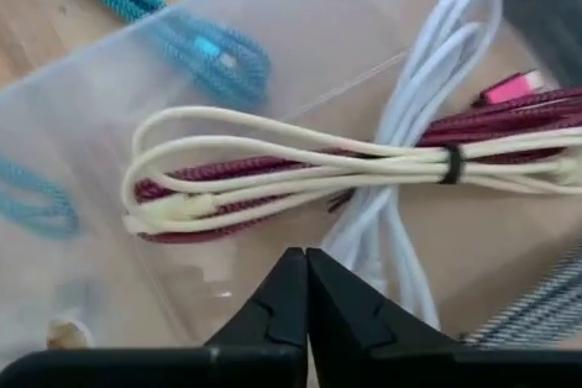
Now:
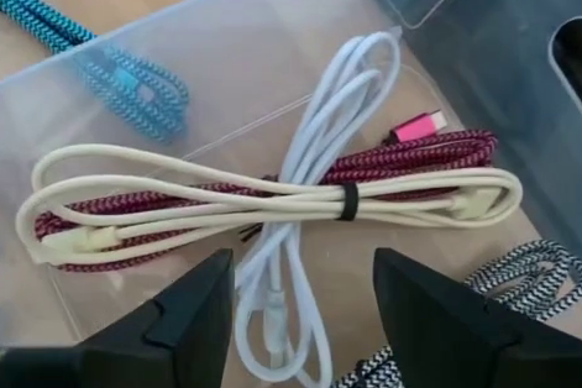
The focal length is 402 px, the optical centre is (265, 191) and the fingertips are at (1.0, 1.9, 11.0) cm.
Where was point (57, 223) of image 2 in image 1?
[155, 190]
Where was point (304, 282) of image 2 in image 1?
[407, 249]
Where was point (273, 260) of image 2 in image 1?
[372, 226]
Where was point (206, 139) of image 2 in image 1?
[286, 108]
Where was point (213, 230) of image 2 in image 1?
[309, 196]
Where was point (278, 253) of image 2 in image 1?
[377, 220]
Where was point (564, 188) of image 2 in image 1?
out of view
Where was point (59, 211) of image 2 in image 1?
[158, 178]
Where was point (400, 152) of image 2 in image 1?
[501, 112]
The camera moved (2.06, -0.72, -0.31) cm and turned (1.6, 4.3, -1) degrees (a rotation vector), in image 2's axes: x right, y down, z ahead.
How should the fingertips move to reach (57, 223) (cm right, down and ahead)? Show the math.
Match in image 1: (155, 190)
Lens distortion: small
With the camera's turn undone = (155, 190) rotated by (-1.6, -4.3, 1) degrees = (122, 199)
Disparity in x = 122 - 57 = 65 px
Pixels from centre = 122 - 265 = -143 px
Depth = (focal length · move right - pixels from centre · move ahead) / disparity = (402 · 2.06 - (-143) · (-0.31)) / 65 = (828.12 - 44.33) / 65 = 783.79 / 65 = 12.1 cm
Right of the camera = (x - centre x) · depth / focal length = (57 - 265) · 12.1 / 402 = -6.3 cm
Down from the camera = (y - centre y) · depth / focal length = (223 - 191) · 12.1 / 402 = 1.0 cm
Offset = (right, down, depth) - fingertips = (-6.3, 1.0, 12.1) - (1.0, 1.9, 11.0) = (-7.3, -0.9, 1.1) cm
Would the fingertips close on that exact spot? no
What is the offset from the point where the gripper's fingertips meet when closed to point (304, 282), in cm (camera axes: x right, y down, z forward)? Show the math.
Match in image 1: (407, 249)
Lens distortion: small
With the camera's turn undone = (407, 249) rotated by (-1.6, -4.3, 1) degrees = (373, 261)
Disparity in x = 373 - 304 = 69 px
Pixels from centre = 373 - 265 = 108 px
Depth = (focal length · move right - pixels from centre · move ahead) / disparity = (402 · 2.06 - 108 · (-0.31)) / 69 = (828.12 - (-33.48)) / 69 = 861.6 / 69 = 12.5 cm
Right of the camera = (x - centre x) · depth / focal length = (304 - 265) · 12.5 / 402 = 1.2 cm
Down from the camera = (y - centre y) · depth / focal length = (282 - 191) · 12.5 / 402 = 2.8 cm
Offset = (right, down, depth) - fingertips = (1.2, 2.8, 12.5) - (1.0, 1.9, 11.0) = (0.2, 0.9, 1.5) cm
Would the fingertips close on that exact spot? maybe
